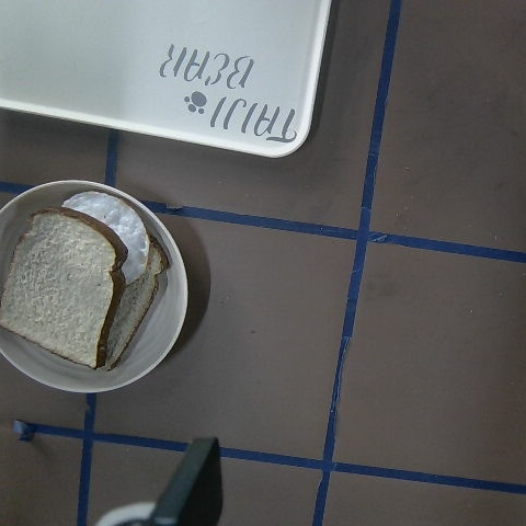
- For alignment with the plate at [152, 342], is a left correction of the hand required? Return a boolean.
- True
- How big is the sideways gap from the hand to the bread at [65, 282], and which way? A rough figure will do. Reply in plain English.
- 25cm to the left, more or less.
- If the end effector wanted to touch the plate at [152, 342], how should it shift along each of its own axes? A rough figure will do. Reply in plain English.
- You'd move 19cm to the left, 6cm down and 33cm forward.
